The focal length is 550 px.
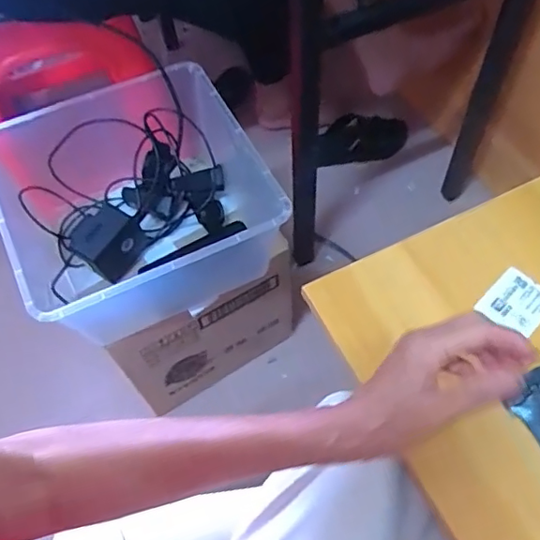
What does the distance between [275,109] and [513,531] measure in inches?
41.11

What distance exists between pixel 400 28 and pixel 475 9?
13.3 centimetres

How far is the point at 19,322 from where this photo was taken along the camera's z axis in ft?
3.848

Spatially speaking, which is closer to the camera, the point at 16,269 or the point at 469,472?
the point at 469,472

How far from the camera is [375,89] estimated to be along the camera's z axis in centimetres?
112.5

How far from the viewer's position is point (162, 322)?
72.2 cm

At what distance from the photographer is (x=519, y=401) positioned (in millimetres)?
408

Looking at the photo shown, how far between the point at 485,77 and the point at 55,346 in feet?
3.323

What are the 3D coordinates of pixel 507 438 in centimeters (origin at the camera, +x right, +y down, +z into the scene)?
(18.1, 12.8, 40.6)

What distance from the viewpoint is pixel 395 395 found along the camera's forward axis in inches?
12.69

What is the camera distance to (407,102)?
1.154 meters

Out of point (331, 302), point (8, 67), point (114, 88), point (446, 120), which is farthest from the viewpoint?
point (446, 120)

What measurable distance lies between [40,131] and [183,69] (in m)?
0.202

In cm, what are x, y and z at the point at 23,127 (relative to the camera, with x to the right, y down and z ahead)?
(-31.3, -18.0, 72.3)

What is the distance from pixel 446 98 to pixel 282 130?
369mm

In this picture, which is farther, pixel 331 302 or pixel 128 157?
pixel 128 157

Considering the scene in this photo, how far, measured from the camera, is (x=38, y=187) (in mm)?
774

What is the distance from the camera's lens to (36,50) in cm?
82.9

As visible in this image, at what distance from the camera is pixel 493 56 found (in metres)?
0.927

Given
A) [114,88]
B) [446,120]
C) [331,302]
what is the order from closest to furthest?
1. [331,302]
2. [114,88]
3. [446,120]

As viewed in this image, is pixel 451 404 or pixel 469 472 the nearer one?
pixel 451 404

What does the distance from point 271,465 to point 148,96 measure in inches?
22.40

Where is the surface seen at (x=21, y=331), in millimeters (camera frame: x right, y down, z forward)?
(-526, 131, 1185)
